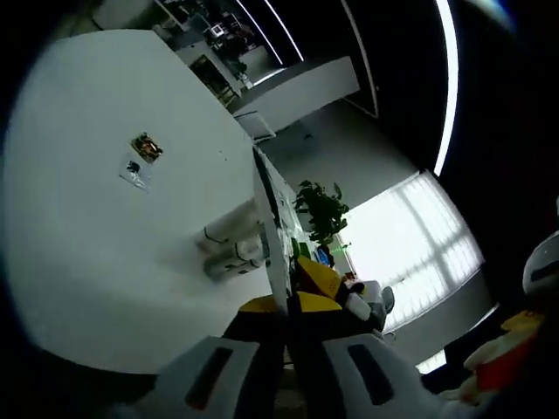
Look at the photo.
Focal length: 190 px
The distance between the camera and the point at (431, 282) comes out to 165.3 cm.
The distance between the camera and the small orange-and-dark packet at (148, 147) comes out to 28.0 cm.
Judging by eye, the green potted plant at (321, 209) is 97.9 cm from the camera.
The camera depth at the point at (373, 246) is 224.7 cm.
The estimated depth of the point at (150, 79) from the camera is 33.9 cm.
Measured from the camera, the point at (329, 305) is 8.2 cm away.
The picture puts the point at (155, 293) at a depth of 18.1 cm.
